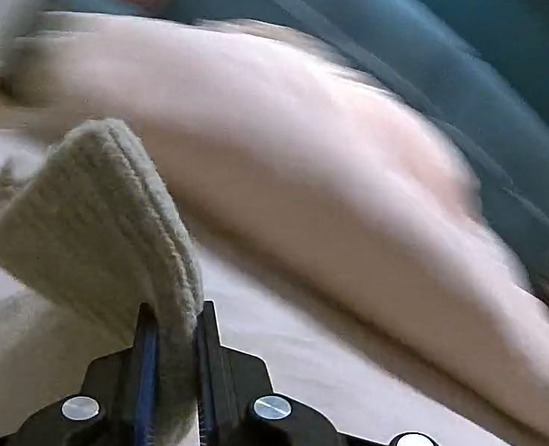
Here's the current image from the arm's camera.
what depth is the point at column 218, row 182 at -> 59.5 cm
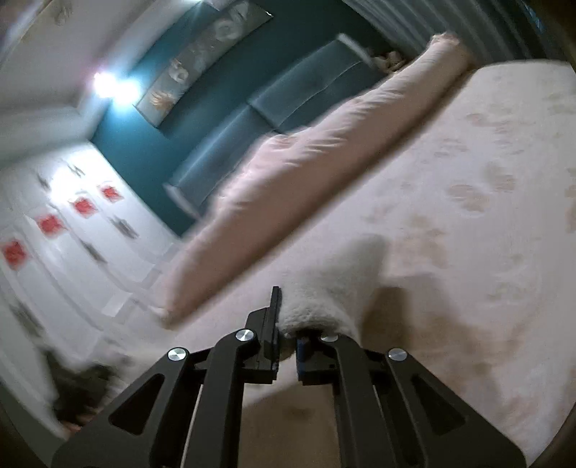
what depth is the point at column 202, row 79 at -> 139.6 cm
